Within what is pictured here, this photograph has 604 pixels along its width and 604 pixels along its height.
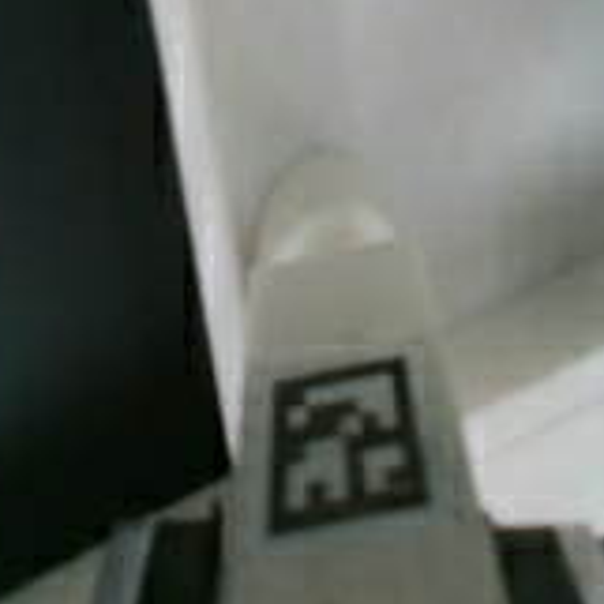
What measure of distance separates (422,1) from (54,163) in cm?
8.7

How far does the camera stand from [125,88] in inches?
5.28

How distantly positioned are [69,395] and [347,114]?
7.8cm

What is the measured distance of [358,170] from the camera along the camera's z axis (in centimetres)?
13.6

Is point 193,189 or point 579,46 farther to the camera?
point 579,46

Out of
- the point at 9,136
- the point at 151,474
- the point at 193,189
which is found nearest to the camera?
the point at 193,189

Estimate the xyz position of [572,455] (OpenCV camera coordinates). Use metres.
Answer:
(0.060, 0.019, 0.132)

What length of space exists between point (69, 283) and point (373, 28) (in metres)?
0.079

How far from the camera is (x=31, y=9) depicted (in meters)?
0.129

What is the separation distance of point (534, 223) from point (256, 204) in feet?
0.229

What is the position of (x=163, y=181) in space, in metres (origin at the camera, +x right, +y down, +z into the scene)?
(-0.033, -0.016, 0.139)

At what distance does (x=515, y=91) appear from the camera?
5.55 inches

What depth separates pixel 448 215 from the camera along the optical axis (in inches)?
5.73

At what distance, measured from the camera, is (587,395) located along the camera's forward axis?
0.425 ft

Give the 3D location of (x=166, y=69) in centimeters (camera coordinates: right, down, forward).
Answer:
(-2.5, -2.4, 10.7)

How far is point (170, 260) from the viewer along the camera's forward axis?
0.143m

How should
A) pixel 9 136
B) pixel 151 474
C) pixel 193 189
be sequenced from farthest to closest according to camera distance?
pixel 151 474 → pixel 9 136 → pixel 193 189

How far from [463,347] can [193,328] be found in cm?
6.7

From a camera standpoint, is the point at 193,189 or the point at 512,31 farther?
the point at 512,31

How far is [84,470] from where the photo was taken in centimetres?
15.3

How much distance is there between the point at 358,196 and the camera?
0.401ft

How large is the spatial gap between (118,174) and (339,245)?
5.5cm

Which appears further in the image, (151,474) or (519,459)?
(151,474)
